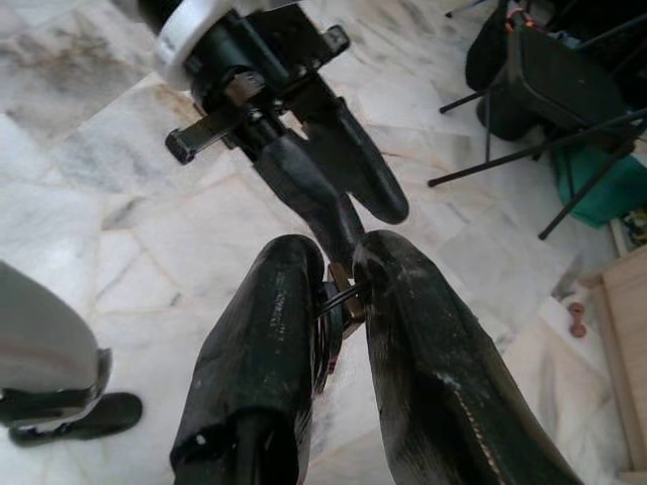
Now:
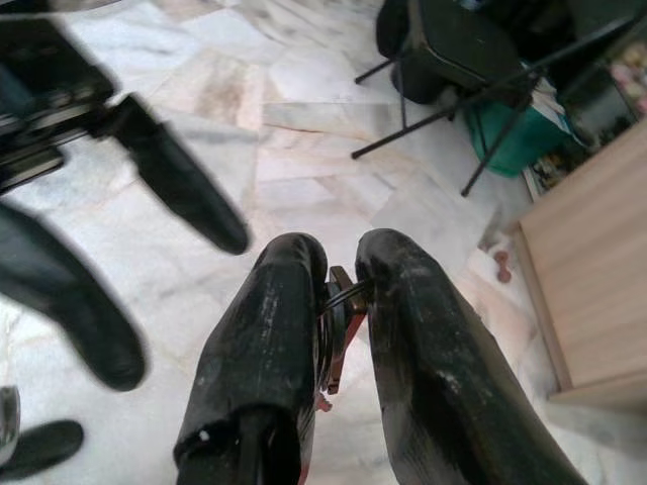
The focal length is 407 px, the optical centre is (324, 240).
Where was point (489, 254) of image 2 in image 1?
[563, 304]
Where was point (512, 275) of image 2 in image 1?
[587, 330]
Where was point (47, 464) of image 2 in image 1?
[108, 430]
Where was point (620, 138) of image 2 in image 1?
out of view
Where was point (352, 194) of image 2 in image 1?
[423, 221]
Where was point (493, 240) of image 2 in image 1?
[569, 291]
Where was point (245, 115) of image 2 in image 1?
hidden
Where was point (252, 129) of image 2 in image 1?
hidden
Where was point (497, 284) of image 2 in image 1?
[569, 338]
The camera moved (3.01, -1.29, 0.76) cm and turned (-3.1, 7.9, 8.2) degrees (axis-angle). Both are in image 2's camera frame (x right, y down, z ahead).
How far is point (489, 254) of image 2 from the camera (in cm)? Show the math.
Same point in image 1: (563, 304)
Lens distortion: small
Corrected for the turn = (563, 304) rotated by (3.1, -7.9, -8.2) degrees = (497, 250)
Disparity in x = 497 - 489 = 8 px, too small to triangulate
Depth ~ 130.5 cm
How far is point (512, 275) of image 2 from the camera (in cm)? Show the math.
Same point in image 1: (587, 330)
Lens distortion: small
Corrected for the turn = (587, 330) rotated by (3.1, -7.9, -8.2) degrees = (520, 270)
Disparity in x = 520 - 512 = 8 px, too small to triangulate
Depth ~ 128.9 cm
